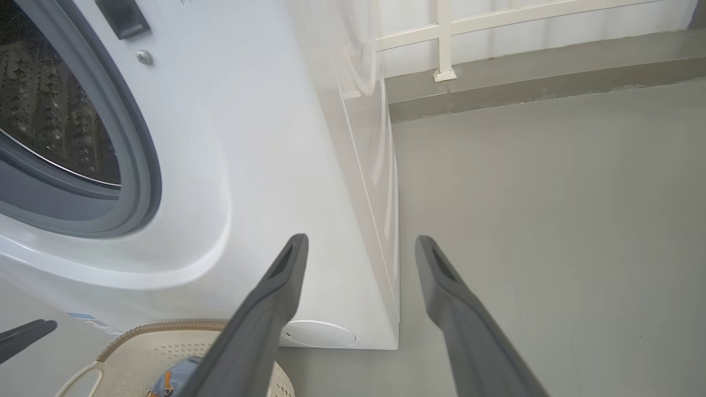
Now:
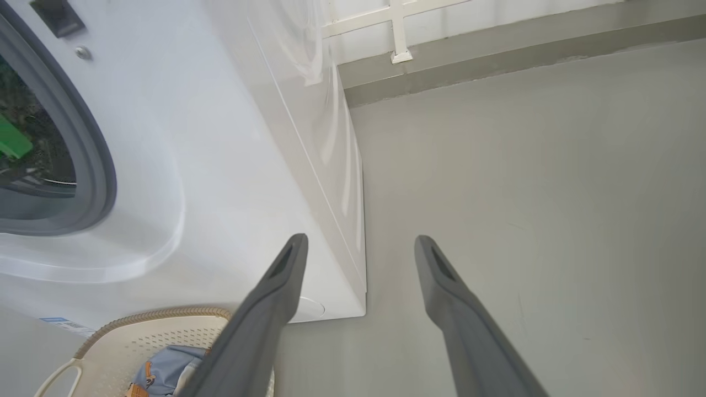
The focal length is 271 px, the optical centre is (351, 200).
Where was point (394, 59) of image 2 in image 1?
[437, 77]
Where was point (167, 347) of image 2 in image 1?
[189, 358]
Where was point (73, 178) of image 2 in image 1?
[118, 180]
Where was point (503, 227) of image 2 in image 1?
[555, 266]
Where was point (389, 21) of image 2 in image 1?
[436, 39]
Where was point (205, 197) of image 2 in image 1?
[252, 215]
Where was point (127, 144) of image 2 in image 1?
[179, 154]
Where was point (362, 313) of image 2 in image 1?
[395, 346]
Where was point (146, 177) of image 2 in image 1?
[193, 189]
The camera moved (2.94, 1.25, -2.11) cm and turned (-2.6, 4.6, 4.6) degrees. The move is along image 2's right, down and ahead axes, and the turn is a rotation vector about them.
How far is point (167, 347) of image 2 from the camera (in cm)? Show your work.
Match in image 1: (189, 358)
Lens distortion: small
Corrected for the turn = (189, 358) rotated by (2.6, -4.6, -4.6) degrees = (176, 363)
Disparity in y = 363 − 347 = 16 px
Pixels from centre = 363 − 200 = 163 px
Depth = (focal length × move down − pixels from centre × move ahead) ÷ disparity = (271 × 1.25 − 163 × (-2.11)) ÷ 16 = (338.75 − (-343.93)) ÷ 16 = 682.68 ÷ 16 = 42.7 cm
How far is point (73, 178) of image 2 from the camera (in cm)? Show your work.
Match in image 1: (118, 180)
Lens distortion: too large to triangulate
Depth by eye ≈ 25.3 cm
